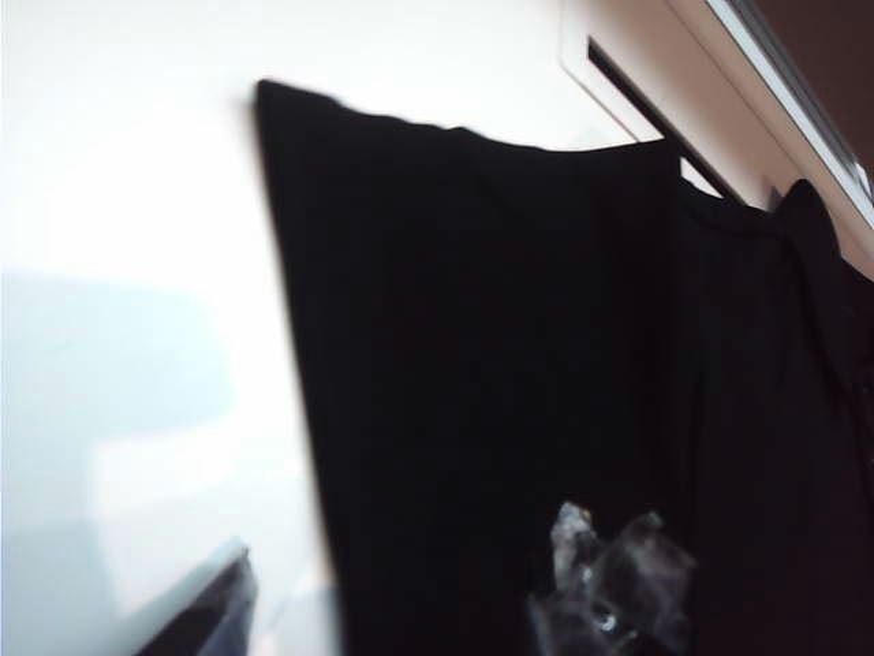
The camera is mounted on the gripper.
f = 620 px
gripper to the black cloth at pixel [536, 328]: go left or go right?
right
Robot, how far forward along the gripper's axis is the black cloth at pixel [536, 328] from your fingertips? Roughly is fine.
about 8 cm
